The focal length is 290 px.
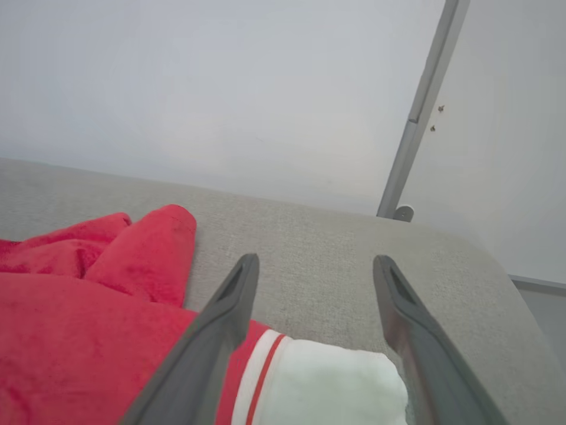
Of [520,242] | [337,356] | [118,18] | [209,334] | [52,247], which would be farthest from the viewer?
[520,242]

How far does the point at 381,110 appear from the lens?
1.569ft

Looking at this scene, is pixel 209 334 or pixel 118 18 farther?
pixel 118 18

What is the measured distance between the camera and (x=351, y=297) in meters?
0.28

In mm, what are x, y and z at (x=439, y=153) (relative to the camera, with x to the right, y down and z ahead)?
(296, -112, 523)

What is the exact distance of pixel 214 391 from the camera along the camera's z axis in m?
0.07

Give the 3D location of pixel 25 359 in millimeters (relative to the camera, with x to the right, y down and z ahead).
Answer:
(-161, 92, 189)

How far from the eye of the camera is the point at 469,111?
472 mm

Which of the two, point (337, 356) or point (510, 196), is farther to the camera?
point (510, 196)

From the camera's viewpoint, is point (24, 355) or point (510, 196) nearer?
point (24, 355)

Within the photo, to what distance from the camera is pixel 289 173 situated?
22.57 inches

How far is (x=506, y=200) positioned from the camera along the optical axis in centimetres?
55.7

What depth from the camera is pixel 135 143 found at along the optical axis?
58.2 cm

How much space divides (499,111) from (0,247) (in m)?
0.69

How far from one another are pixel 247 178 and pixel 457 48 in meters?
0.43

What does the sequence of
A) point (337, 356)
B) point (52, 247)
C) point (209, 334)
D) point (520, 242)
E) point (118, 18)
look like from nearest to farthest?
1. point (209, 334)
2. point (337, 356)
3. point (52, 247)
4. point (118, 18)
5. point (520, 242)

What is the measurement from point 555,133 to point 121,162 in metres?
0.83

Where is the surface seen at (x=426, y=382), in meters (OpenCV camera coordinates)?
(0.031, 0.037, 0.060)

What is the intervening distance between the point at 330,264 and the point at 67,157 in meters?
0.60

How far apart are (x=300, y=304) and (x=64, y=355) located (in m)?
0.17

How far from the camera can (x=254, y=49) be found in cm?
45.4

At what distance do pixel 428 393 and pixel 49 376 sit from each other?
8.73 inches

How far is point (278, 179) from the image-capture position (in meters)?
0.58
